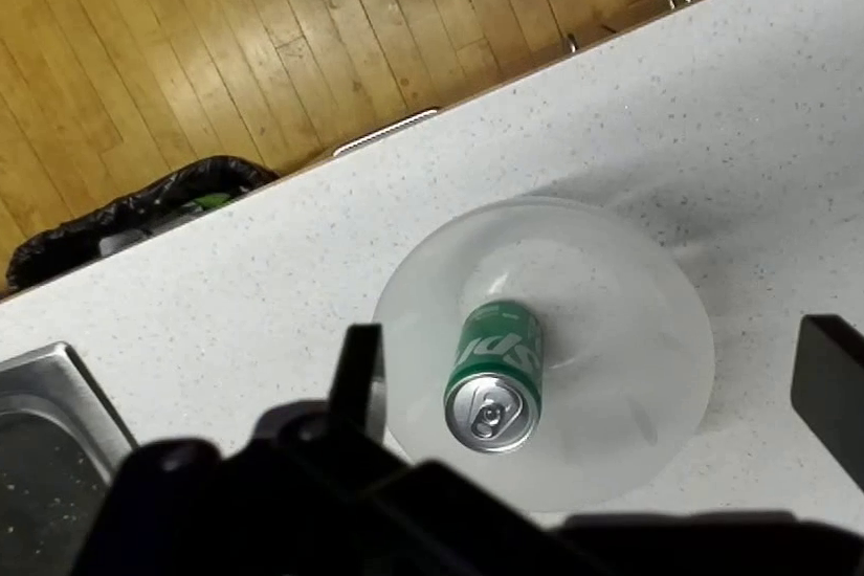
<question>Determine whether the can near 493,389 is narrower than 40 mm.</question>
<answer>no</answer>
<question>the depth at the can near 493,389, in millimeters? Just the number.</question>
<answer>416</answer>
